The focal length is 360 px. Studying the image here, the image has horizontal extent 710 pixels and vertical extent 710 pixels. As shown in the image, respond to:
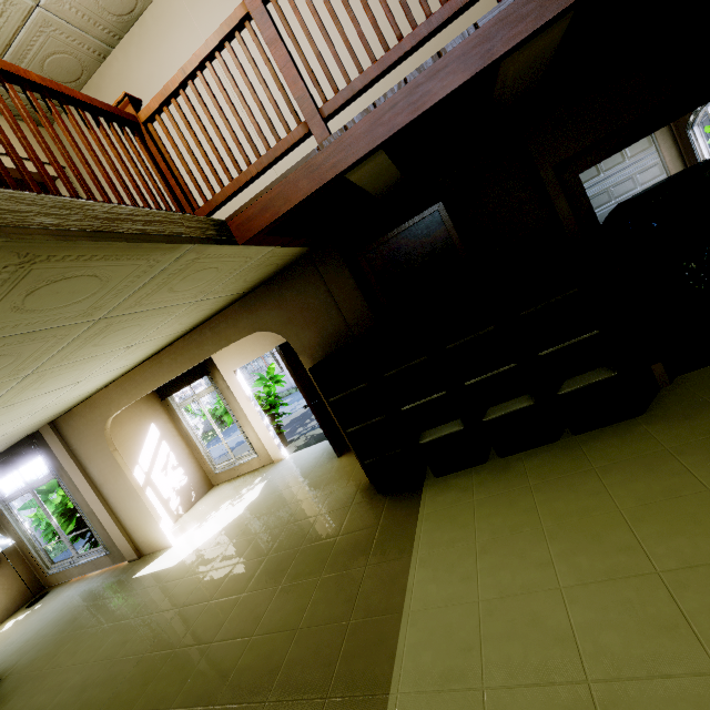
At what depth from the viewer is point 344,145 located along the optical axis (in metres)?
2.16

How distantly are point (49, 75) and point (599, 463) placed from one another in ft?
21.8

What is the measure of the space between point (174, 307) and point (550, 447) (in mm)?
3719

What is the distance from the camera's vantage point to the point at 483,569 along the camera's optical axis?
8.15 ft

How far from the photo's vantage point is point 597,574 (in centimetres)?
206

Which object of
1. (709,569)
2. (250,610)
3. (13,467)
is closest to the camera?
(709,569)

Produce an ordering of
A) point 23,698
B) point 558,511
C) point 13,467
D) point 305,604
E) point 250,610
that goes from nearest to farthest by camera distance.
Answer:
point 558,511, point 305,604, point 250,610, point 23,698, point 13,467

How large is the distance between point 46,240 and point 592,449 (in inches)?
151

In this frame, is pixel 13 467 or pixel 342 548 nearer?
pixel 342 548

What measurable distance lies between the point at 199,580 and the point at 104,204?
4.52m

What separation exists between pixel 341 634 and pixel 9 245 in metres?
2.98

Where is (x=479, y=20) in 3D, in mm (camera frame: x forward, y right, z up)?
(1822, 641, 1717)

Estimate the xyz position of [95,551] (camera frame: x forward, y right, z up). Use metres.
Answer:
(6.65, -4.85, -3.69)

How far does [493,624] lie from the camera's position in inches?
82.7

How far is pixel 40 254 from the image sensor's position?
142 centimetres

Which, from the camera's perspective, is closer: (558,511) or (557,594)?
(557,594)

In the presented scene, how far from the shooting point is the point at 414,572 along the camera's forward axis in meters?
2.77

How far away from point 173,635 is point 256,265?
3.82m

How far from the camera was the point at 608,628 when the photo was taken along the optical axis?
1.79 metres

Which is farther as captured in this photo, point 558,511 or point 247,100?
point 247,100

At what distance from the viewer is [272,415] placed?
827 centimetres

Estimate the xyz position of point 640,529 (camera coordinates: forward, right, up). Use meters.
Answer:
(2.18, 1.75, -1.07)

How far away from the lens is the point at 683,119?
6.93 meters
